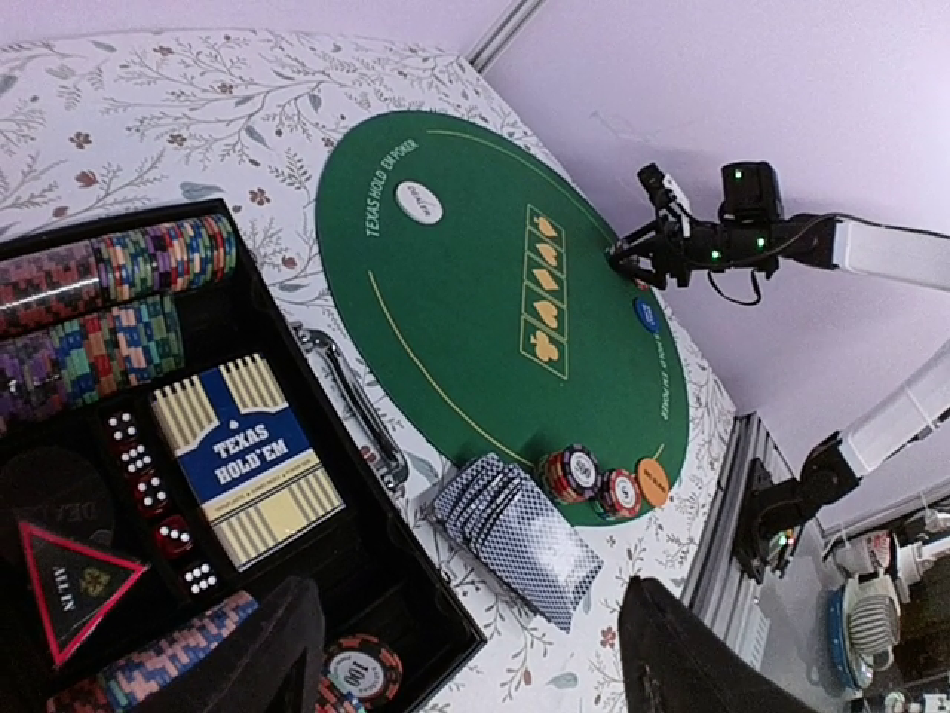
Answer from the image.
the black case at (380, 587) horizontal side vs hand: left
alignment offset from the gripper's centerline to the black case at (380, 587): 2 in left / 5 in down
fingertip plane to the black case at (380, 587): 4 in
